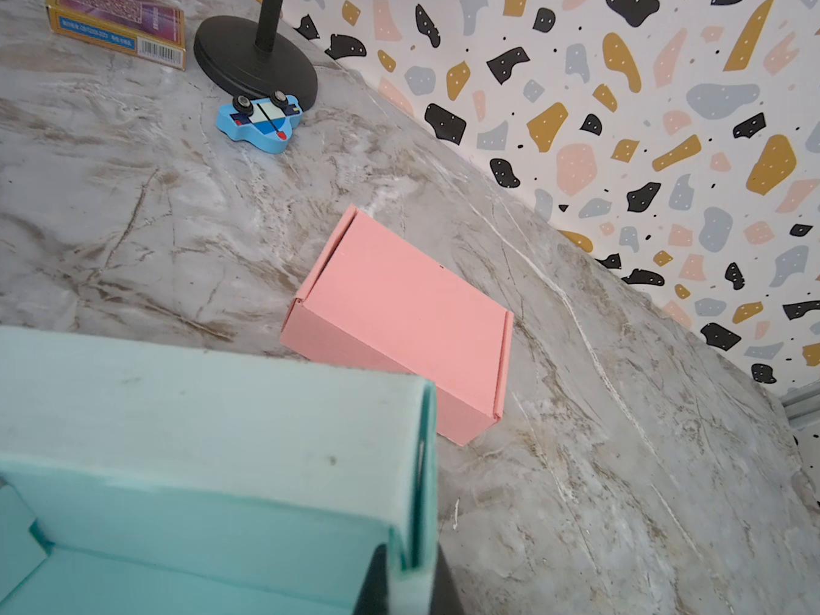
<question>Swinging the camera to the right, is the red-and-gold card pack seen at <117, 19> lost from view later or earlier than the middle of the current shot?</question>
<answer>earlier</answer>
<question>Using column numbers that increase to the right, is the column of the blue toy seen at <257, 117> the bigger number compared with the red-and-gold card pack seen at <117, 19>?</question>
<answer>yes</answer>
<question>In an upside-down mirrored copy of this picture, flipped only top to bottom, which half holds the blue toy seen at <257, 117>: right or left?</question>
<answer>left</answer>
